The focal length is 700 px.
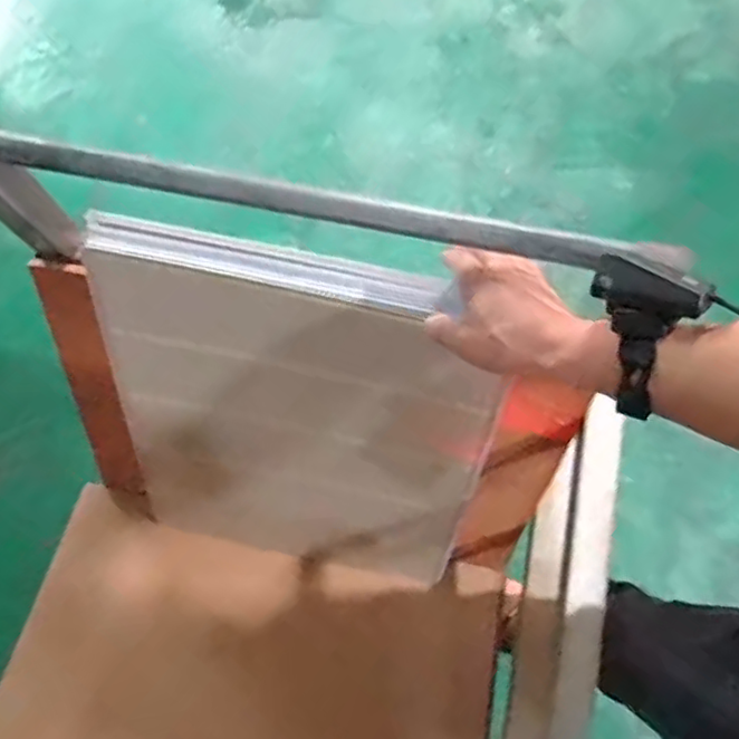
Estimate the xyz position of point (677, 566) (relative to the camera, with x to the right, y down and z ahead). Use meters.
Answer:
(0.594, 0.381, 1.342)

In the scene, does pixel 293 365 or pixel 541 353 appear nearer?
pixel 541 353

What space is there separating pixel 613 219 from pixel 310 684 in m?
1.192

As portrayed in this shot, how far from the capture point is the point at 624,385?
46.7cm

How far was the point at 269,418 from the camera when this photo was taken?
794 mm

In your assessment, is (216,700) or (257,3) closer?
(216,700)

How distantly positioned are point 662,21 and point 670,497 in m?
1.235

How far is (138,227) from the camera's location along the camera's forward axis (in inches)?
25.82

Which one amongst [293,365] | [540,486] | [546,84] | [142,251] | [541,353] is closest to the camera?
[541,353]

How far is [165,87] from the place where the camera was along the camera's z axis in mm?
1580

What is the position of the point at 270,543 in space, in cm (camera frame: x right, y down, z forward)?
(-14.2, 25.0, 100.2)

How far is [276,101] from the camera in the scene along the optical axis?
1.568m

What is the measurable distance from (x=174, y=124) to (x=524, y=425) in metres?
1.152

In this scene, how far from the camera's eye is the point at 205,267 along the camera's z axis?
642mm

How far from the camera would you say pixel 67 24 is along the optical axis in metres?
1.684

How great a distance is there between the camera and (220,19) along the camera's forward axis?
1714mm

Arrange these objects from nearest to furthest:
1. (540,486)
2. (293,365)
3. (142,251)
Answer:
(142,251) → (293,365) → (540,486)

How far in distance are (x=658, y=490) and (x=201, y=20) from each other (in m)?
1.501

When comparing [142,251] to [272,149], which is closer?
[142,251]

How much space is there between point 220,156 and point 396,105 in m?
0.412

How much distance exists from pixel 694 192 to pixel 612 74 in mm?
327

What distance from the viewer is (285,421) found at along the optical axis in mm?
795

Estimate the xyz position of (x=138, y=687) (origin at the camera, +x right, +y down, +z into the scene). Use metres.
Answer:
(-0.301, 0.415, 0.909)
